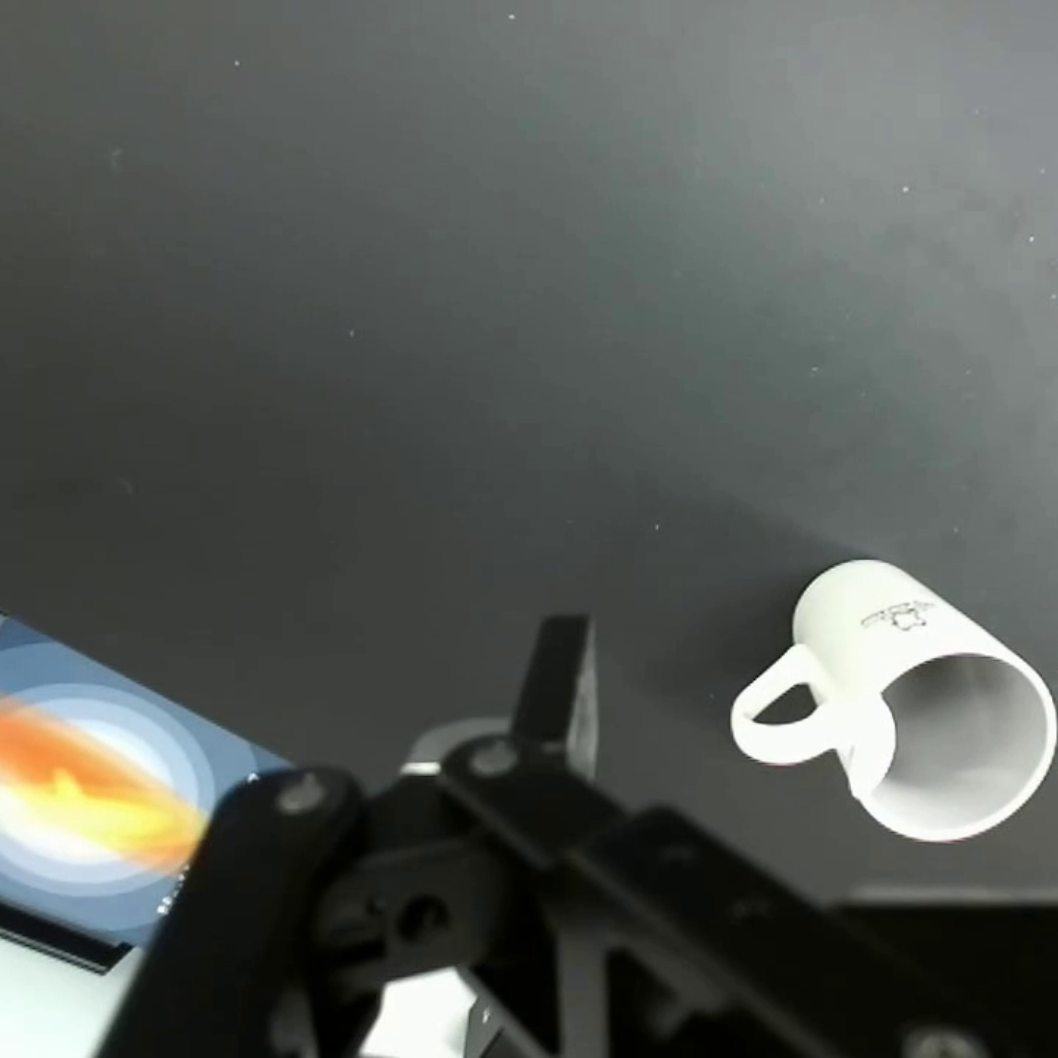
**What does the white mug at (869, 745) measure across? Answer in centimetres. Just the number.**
8.5

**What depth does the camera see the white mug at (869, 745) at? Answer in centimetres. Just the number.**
41.5

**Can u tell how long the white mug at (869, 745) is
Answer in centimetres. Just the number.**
12.4

